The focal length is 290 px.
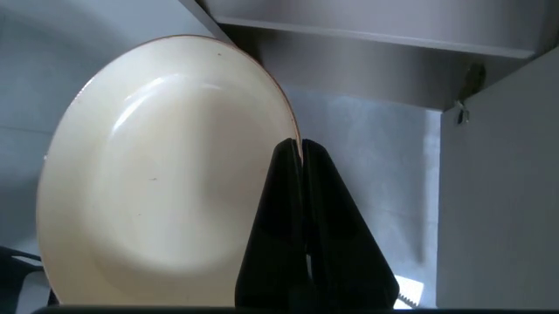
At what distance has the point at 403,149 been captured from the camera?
0.713m

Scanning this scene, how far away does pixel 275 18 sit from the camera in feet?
1.285

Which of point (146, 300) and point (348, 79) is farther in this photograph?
point (348, 79)

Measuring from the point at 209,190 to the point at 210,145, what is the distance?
0.086 feet

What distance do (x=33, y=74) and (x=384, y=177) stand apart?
81.0cm

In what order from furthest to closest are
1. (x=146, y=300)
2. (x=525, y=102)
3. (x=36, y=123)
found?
(x=36, y=123) > (x=525, y=102) > (x=146, y=300)

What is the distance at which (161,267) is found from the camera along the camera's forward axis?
161 millimetres

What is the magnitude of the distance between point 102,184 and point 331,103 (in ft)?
2.120

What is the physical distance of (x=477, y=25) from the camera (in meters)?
0.326

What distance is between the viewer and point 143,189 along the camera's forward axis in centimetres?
17.1

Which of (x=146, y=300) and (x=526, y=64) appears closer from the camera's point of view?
(x=146, y=300)

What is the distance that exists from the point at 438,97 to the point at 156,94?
1.833ft

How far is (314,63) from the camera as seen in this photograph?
25.46 inches

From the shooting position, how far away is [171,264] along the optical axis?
0.162 metres

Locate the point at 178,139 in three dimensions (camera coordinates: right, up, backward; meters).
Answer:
(-0.060, 0.009, -0.171)

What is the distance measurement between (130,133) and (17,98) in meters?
0.572

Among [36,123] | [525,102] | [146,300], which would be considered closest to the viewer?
[146,300]

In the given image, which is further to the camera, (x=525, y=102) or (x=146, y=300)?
(x=525, y=102)

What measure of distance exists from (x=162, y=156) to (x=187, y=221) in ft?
0.138

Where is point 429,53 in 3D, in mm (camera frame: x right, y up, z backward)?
(307, 208, -582)

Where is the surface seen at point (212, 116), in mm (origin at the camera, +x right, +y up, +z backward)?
(-39, 23, -168)

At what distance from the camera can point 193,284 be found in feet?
0.509

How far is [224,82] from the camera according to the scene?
6.48 inches
